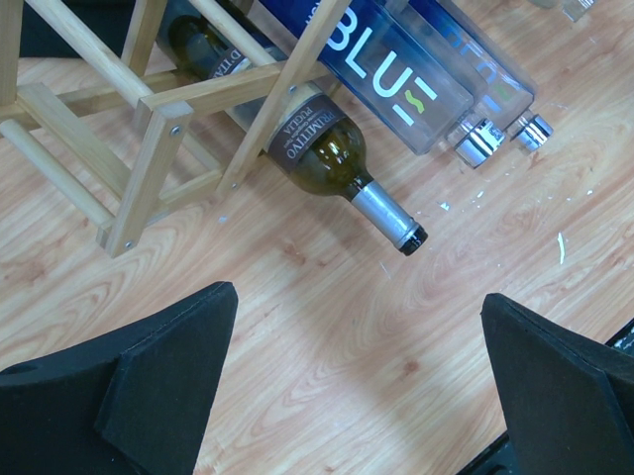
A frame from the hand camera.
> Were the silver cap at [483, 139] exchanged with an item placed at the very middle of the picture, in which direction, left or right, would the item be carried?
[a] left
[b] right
[b] right
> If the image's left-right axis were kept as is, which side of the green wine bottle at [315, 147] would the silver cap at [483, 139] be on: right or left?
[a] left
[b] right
[b] right
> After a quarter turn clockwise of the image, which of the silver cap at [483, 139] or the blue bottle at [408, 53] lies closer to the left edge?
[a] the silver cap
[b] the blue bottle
[a] the silver cap
